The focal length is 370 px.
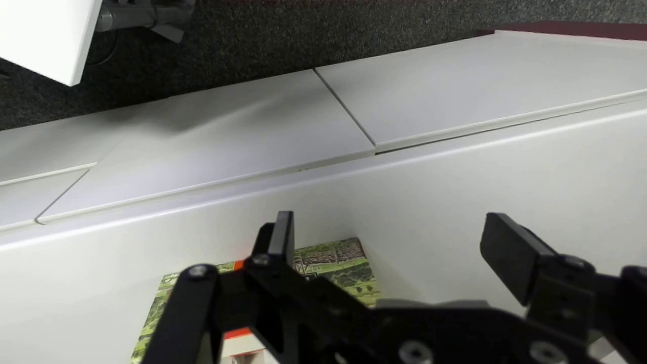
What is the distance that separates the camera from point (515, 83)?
0.646 meters

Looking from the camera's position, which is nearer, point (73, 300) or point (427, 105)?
point (73, 300)

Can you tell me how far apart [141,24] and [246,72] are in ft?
1.809

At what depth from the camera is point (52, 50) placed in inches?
17.95

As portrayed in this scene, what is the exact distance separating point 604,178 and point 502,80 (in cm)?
26.1

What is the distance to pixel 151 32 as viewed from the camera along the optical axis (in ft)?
3.712

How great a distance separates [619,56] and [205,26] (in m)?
1.055

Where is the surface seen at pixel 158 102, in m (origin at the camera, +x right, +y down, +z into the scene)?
(-0.471, -0.235, 1.062)

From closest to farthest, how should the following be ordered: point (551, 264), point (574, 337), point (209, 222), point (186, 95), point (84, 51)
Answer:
1. point (574, 337)
2. point (551, 264)
3. point (209, 222)
4. point (84, 51)
5. point (186, 95)

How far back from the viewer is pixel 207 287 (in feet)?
0.342

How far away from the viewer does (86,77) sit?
1.148 m

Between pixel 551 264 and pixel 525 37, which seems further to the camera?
pixel 525 37

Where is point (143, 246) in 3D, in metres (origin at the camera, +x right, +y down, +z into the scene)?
(-0.208, 0.072, 0.429)

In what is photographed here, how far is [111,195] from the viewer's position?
480 mm

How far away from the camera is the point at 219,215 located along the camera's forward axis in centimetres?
42.8

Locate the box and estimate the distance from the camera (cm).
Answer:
(339,265), 42.5 cm

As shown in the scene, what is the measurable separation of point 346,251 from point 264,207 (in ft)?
0.368

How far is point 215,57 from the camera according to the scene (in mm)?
1188
